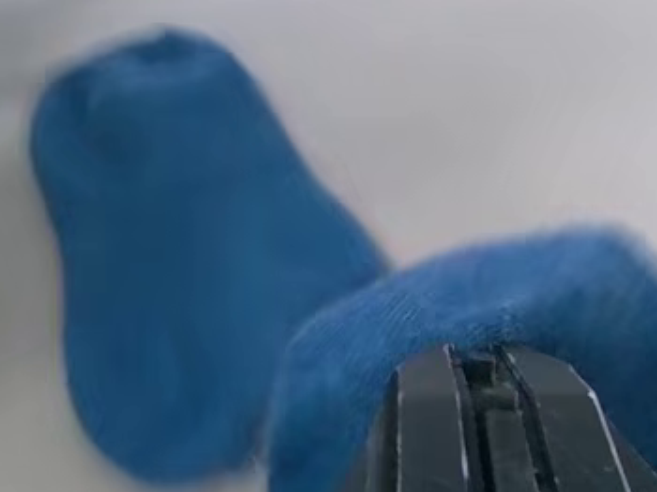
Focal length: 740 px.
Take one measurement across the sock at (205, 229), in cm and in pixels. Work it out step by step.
True size: about 8.2 cm
Edge pixels: (64, 333), (300, 160)
Size in the image = sqrt((300 - 64)^2 + (333 - 160)^2) = 293 px
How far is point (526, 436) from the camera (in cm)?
7.0
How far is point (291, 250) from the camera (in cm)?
19.6
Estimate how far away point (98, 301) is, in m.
0.193
